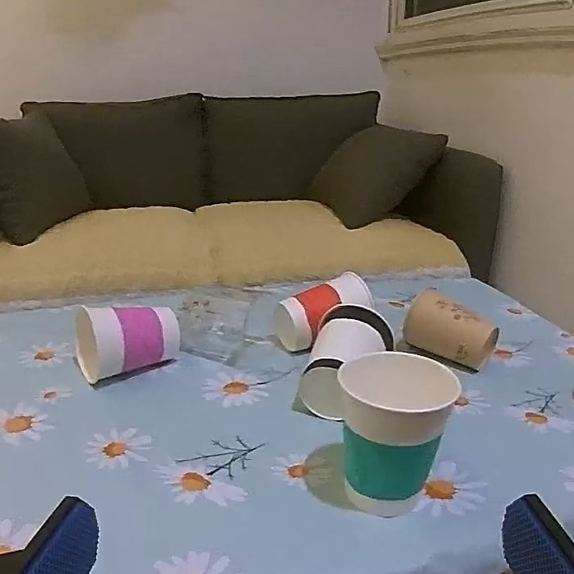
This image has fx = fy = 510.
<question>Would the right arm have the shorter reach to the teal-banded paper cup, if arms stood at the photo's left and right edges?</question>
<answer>Yes.</answer>
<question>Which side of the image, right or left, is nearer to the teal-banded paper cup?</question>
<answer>Right.</answer>
